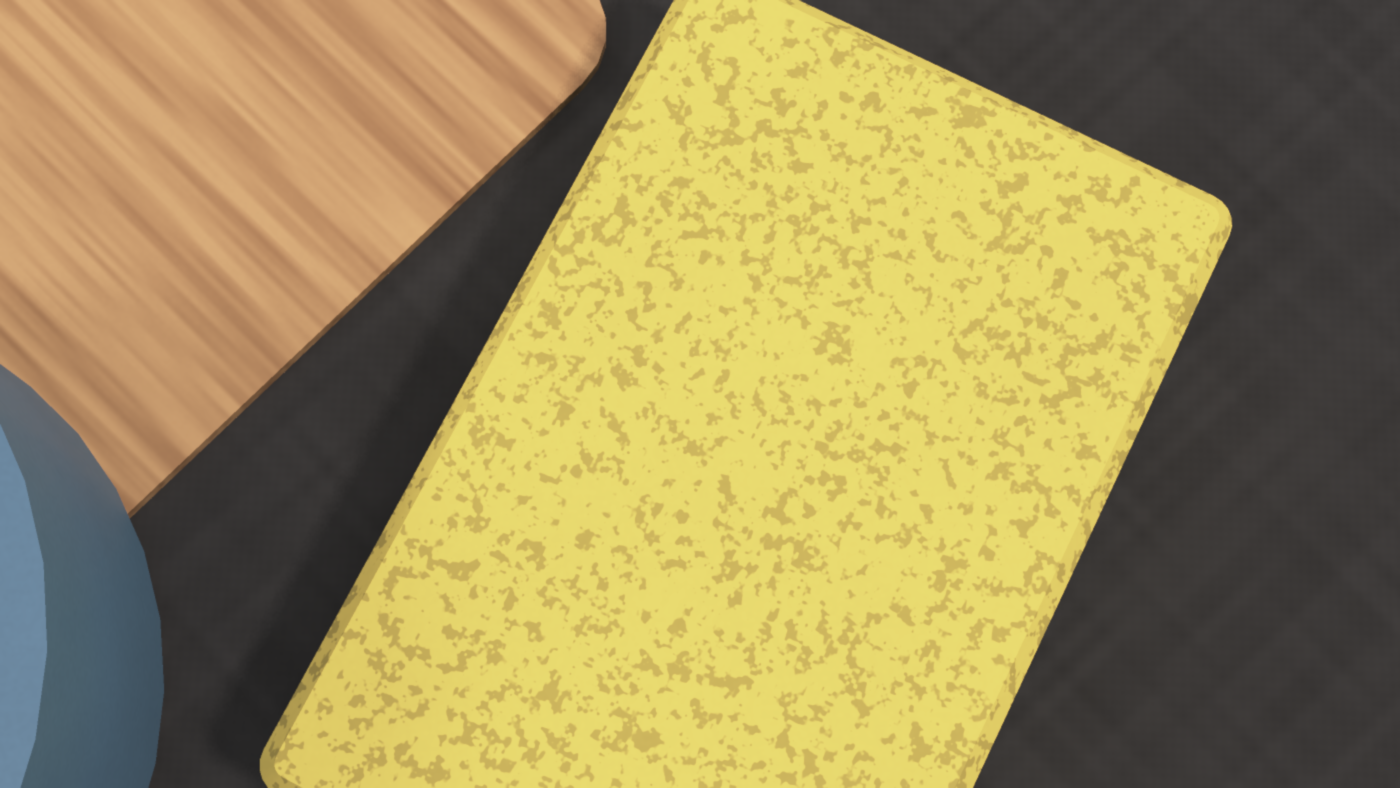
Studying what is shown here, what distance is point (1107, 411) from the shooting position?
234 mm

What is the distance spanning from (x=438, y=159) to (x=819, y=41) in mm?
55

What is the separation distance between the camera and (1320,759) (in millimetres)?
253

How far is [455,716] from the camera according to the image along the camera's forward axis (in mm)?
225

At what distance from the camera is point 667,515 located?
0.757 feet

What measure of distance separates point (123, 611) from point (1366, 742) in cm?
15.3

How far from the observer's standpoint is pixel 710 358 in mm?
235

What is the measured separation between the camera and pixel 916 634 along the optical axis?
22.8cm

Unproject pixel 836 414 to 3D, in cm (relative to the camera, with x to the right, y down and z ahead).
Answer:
(1.6, 0.2, 23.4)

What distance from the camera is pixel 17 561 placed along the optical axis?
0.206 meters

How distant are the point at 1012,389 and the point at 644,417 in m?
0.043

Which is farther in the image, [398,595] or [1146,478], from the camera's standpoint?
[1146,478]

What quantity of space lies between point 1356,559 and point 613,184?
10.7cm

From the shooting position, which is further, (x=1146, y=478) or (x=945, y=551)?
(x=1146, y=478)

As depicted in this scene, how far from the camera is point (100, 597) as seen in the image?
22.6cm

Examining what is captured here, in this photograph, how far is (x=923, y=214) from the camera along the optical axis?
0.239m

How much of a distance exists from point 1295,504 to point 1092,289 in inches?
1.82

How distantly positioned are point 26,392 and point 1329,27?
177 mm

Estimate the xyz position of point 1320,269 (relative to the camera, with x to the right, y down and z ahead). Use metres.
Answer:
(0.082, -0.016, 0.267)

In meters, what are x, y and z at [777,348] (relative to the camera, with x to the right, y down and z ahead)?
(0.009, -0.005, 0.235)

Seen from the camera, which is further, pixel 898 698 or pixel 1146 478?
pixel 1146 478
